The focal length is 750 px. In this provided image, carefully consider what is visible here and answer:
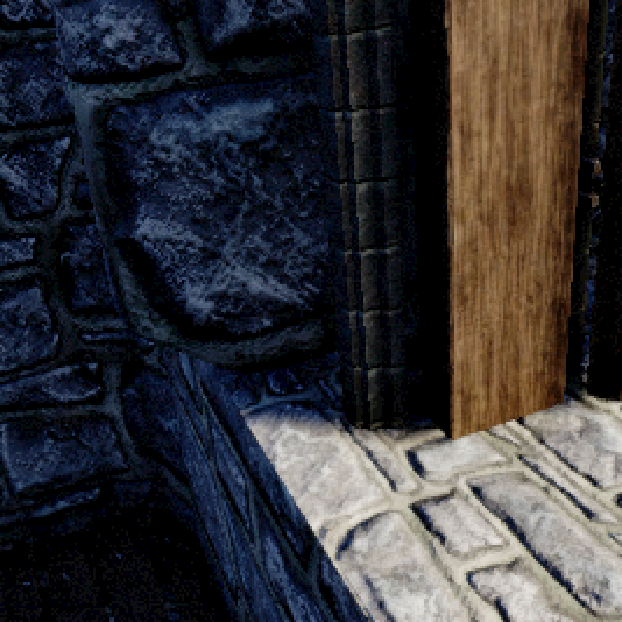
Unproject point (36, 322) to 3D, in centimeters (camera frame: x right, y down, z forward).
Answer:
(-147, 6, 379)

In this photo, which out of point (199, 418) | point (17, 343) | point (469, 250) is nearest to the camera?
point (469, 250)

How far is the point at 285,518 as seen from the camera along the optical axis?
2184 mm

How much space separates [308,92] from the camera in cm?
216

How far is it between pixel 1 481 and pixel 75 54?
2975 mm

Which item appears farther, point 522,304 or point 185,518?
point 185,518

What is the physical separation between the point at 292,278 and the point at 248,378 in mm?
382

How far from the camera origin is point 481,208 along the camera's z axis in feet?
6.26

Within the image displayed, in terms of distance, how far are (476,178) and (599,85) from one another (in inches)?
18.9

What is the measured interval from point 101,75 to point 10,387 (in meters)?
2.47

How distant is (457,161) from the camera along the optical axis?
1.82 metres

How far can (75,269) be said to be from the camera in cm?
372

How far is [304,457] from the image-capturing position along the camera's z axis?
218 centimetres

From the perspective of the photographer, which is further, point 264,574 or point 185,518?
point 185,518

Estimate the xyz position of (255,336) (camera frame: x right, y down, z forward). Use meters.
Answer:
(-0.20, 0.08, 2.45)

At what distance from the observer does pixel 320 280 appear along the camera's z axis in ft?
8.08

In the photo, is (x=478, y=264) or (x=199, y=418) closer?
(x=478, y=264)

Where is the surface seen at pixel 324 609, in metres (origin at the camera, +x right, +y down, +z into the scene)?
(0.01, 0.76, 2.04)

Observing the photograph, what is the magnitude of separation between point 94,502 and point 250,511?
2.15 metres

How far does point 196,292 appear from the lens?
2291mm

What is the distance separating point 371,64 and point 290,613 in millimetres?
1703

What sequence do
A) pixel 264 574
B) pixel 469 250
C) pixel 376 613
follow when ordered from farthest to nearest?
pixel 264 574 → pixel 469 250 → pixel 376 613

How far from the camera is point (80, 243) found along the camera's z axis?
3.65 m
